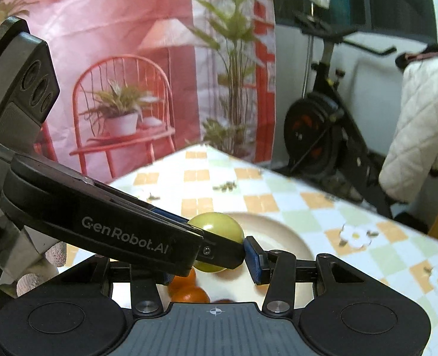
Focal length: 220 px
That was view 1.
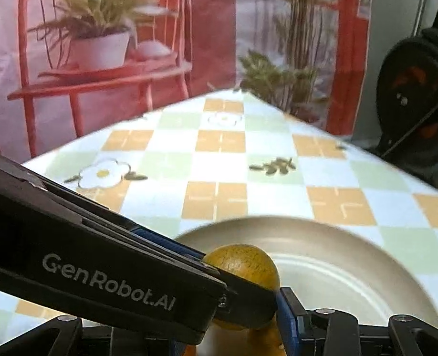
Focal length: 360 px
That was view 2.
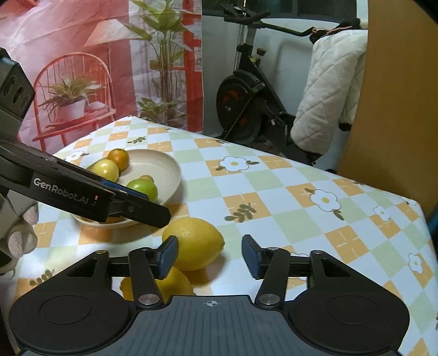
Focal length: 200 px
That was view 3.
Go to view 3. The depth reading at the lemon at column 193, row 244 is 0.186 m.
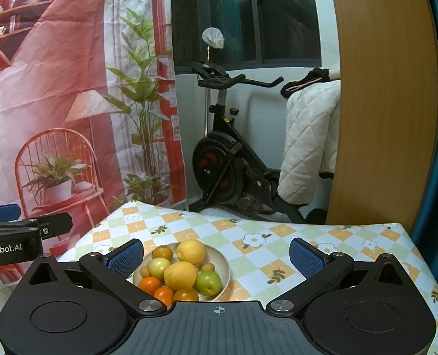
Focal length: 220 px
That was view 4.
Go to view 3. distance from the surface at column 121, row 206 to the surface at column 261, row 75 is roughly 1.131 m
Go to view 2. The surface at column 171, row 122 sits 0.451 m from the camera.
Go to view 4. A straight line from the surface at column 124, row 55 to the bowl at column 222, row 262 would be 1.003 m long.
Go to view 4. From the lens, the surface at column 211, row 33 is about 1.498 m away.
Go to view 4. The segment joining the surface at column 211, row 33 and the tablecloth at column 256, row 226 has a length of 1.569 m.
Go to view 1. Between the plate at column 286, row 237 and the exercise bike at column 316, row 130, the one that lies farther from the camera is the exercise bike.
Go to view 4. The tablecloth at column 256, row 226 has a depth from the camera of 0.582 m.
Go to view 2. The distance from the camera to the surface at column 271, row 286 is 0.143 m.
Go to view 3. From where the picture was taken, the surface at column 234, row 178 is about 0.349 m away.
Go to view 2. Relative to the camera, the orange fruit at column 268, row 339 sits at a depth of 0.162 m.
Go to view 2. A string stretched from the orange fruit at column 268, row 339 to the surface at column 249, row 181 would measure 0.189 m.
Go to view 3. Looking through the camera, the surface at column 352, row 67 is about 0.430 m away.
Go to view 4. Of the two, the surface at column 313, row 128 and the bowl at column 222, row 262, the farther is the surface at column 313, row 128.
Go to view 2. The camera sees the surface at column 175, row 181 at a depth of 0.339 m.
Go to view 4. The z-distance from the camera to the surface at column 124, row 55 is 0.897 m.
